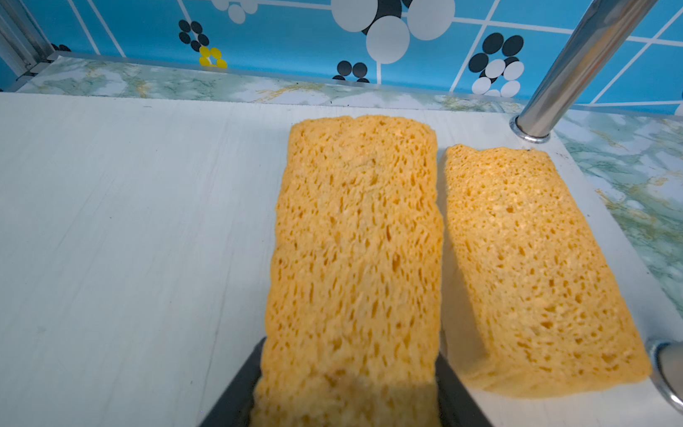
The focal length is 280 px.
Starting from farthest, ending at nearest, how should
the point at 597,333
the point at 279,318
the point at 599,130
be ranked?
the point at 599,130 → the point at 597,333 → the point at 279,318

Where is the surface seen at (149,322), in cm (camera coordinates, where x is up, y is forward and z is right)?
(-4.5, 13.2, -8.7)

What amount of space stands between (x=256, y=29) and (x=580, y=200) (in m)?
0.38

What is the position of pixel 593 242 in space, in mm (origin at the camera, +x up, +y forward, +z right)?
(-12, 130, 116)

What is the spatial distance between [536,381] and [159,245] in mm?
175

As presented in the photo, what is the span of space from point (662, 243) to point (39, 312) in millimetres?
441

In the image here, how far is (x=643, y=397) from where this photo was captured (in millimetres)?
129

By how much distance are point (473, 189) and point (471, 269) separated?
44mm

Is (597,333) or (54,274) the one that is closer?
(597,333)

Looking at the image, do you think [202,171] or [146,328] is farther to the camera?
[202,171]

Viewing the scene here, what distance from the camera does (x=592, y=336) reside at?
0.11 m

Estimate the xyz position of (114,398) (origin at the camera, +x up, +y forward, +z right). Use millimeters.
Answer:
(-67, 117, -89)

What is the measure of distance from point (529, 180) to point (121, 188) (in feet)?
0.76

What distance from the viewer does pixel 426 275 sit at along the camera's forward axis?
0.08 meters

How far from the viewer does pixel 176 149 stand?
18.7 cm

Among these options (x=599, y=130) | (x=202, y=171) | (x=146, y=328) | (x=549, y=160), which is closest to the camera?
(x=146, y=328)

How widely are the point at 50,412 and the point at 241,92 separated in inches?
11.73

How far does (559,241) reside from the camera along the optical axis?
0.13 metres

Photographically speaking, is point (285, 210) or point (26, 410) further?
point (26, 410)

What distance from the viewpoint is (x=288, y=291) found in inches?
3.25

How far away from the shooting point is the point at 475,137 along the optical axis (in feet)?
0.69

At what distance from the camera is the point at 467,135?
0.696 ft

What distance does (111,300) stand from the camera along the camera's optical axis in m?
0.14
